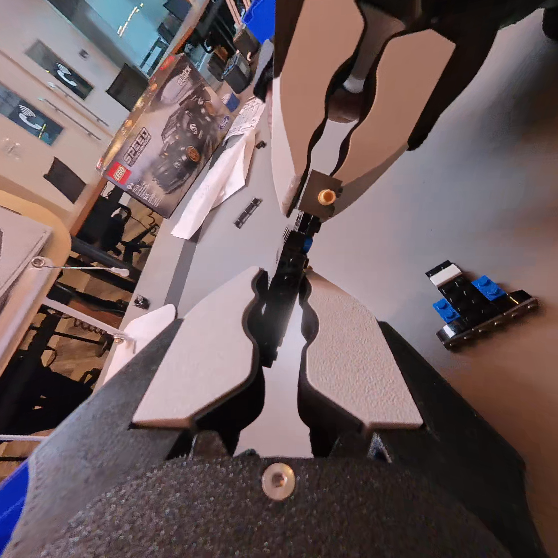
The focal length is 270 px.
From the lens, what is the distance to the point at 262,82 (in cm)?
22.9

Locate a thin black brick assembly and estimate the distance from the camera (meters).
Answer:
[284,295], 0.119 meters

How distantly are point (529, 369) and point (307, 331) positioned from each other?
4.69 inches

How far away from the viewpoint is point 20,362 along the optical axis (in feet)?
4.02

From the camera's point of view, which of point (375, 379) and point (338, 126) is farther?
point (338, 126)

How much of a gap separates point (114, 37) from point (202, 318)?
7.04 meters

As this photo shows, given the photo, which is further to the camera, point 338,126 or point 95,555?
point 338,126

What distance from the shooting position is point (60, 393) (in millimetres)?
1611

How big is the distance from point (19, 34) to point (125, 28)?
1.64 m

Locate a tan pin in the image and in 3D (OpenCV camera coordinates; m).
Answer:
(326,197), at (0.020, -0.033, 0.114)

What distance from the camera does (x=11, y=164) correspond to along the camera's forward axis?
3.79 metres

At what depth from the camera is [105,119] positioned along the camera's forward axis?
4.88 m

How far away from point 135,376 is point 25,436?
460 mm

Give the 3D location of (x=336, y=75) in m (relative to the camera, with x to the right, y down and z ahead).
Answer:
(0.025, -0.087, 0.123)

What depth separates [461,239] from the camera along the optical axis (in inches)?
7.11

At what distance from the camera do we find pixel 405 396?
67 mm

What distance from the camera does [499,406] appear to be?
0.13 metres

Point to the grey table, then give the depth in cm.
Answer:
(486,179), 18.9 cm

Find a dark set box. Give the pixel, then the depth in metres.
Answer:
(166, 144), 0.551 metres

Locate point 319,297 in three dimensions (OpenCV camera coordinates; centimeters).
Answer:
(1.6, 0.8, 10.4)

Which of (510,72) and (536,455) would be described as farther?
(510,72)
